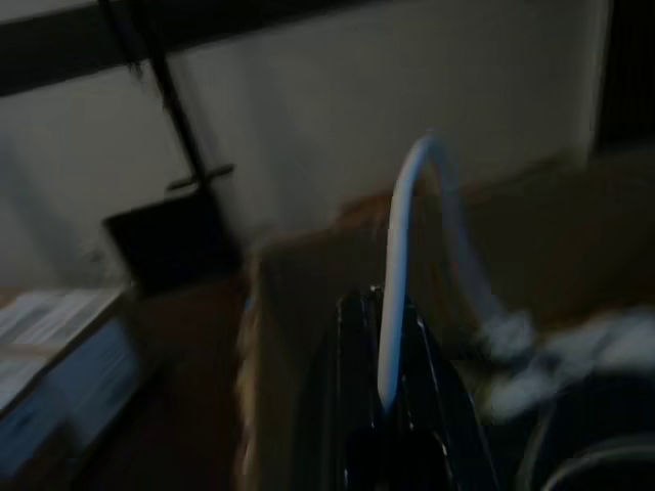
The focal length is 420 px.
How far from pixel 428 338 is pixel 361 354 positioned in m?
0.01

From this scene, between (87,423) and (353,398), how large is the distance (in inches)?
19.17

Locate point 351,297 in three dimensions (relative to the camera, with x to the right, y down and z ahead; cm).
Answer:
(0.4, 1.2, 9.1)

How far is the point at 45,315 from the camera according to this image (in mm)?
487

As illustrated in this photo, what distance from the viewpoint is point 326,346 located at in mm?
78

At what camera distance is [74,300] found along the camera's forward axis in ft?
1.67

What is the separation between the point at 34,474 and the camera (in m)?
0.38

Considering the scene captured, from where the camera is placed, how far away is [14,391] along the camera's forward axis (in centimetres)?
37.3

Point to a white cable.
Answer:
(400,256)

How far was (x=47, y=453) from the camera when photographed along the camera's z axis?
1.286ft

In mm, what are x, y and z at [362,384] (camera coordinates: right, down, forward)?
(5, 24, 70)

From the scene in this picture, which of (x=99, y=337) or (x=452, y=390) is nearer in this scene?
(x=452, y=390)

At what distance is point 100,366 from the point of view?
46.0 cm

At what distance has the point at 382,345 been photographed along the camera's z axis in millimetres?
74

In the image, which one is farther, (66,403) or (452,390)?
(66,403)

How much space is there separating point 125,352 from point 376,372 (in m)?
0.51
